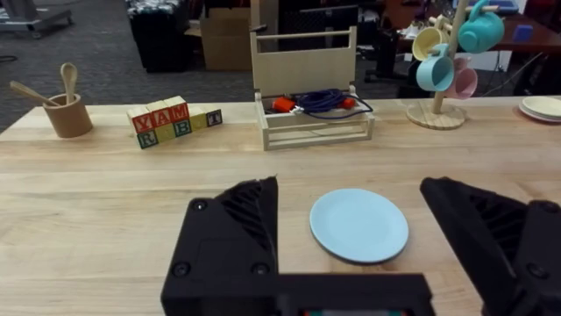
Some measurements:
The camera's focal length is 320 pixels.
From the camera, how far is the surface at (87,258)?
approximately 0.355 meters
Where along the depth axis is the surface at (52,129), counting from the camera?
approximately 0.586 meters
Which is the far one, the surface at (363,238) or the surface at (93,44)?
the surface at (93,44)
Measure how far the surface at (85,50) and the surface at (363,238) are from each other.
approximately 4.286 meters
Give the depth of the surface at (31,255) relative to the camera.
approximately 0.360 meters
